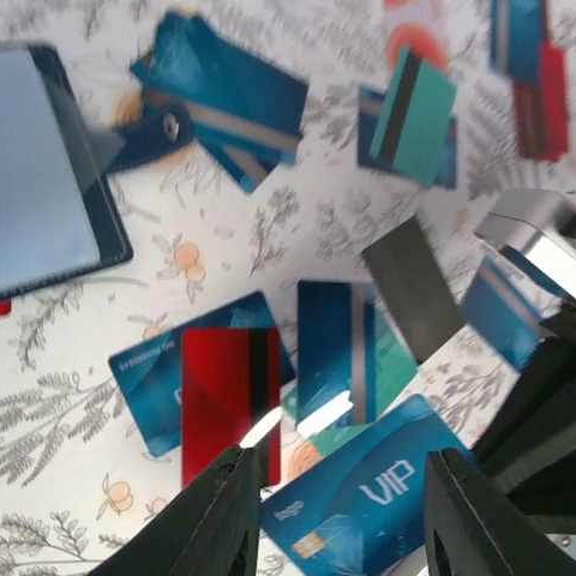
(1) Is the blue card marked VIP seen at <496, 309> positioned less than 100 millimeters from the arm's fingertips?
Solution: No.
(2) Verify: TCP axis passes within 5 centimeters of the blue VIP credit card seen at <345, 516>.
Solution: Yes.
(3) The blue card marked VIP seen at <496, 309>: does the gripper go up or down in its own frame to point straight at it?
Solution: Down.
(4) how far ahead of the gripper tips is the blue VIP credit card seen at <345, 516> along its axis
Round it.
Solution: 0.01 meters.
